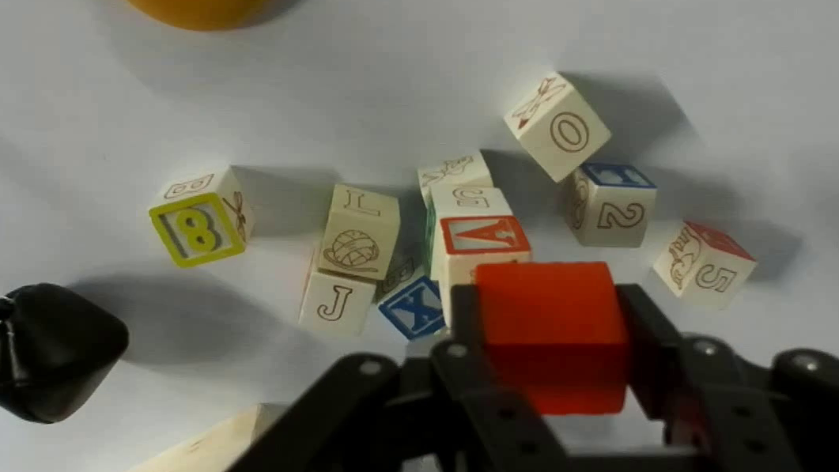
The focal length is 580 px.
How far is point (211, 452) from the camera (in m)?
0.321
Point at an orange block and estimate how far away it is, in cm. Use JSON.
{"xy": [553, 340], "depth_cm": 14.7}
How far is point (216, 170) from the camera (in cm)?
26.4
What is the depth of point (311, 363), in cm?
32.9
